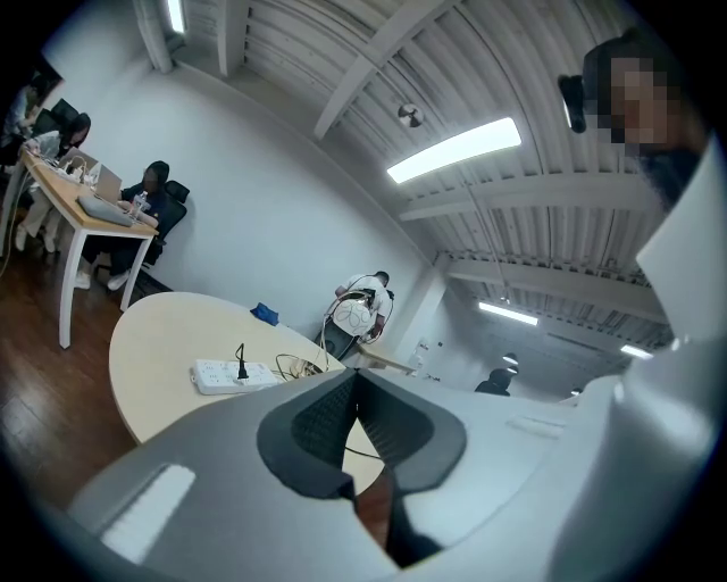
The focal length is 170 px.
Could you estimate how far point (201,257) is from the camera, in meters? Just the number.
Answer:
1.40
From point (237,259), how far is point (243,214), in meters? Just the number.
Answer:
0.50
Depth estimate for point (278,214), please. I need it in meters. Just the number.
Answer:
1.75
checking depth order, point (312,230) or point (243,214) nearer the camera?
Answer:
point (243,214)
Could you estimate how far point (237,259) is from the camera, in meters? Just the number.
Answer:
1.62
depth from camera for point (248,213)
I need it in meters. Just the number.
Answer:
1.57
